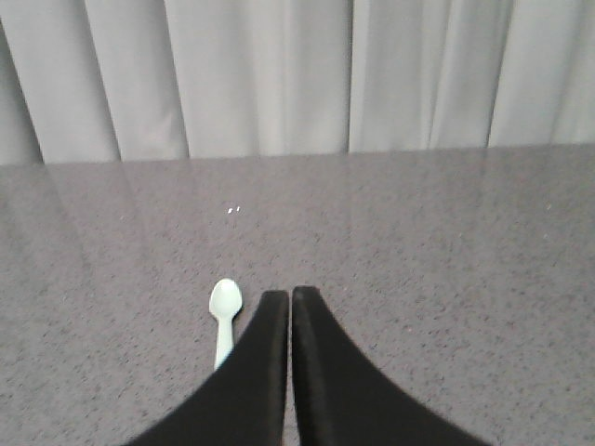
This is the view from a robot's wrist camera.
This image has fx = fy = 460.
To be in line with the spoon near 226,296, the fingertips should slide 57 mm to the left.
In the pointing direction, the distance still to close between the jaws and the spoon near 226,296 is 298 mm.
